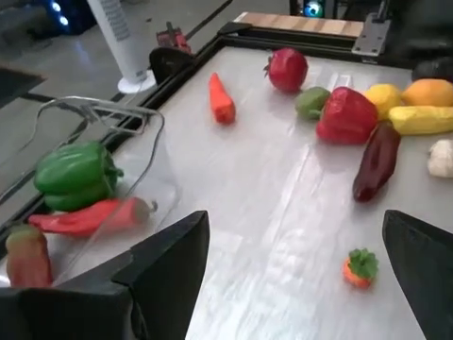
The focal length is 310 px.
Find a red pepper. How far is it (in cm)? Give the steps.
Location: (346, 115)
Edges: (335, 144), (360, 93)
Apparent span = sqrt((360 - 335)^2 + (144 - 93)^2) = 57 px
Real span ≈ 7.4 cm
Depth = focal length * real span / apparent span = 310 * 7.4 / 57 = 40.2 cm
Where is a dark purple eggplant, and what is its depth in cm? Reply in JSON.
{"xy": [377, 162], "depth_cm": 36.2}
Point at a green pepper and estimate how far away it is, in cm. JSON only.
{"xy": [75, 174], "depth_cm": 33.9}
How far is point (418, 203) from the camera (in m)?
0.355
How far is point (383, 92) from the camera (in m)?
0.437
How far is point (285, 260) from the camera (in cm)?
32.0
